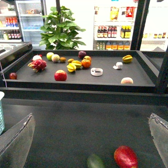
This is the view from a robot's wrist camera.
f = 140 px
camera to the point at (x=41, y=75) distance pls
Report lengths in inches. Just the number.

44.7

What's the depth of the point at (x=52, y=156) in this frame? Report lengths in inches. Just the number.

21.7

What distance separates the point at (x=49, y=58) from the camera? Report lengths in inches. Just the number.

55.5

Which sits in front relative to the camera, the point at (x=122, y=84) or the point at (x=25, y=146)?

point at (x=25, y=146)

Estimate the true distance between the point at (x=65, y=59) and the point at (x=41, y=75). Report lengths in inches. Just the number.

15.2

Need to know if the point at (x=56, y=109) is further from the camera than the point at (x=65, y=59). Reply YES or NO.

NO.

